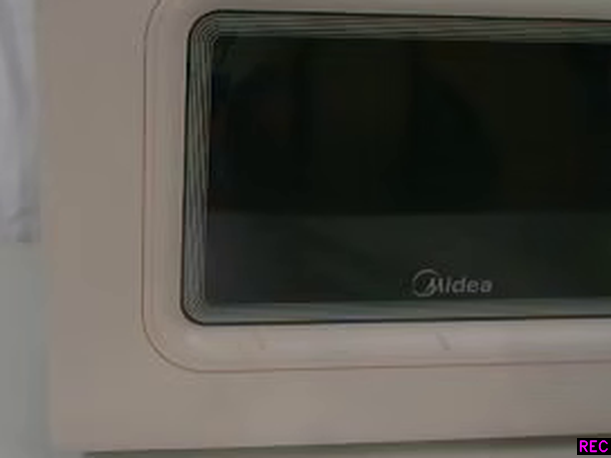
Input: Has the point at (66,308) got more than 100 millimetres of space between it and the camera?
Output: Yes.
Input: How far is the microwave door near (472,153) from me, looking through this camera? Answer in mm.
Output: ~363 millimetres.
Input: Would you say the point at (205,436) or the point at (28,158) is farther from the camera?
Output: The point at (28,158).
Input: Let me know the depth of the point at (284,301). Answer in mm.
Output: ~369 millimetres.
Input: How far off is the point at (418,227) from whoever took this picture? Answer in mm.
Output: ~370 millimetres.
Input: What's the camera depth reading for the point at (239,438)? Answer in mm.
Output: ~383 millimetres.
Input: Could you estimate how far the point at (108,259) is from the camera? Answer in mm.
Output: ~336 millimetres.
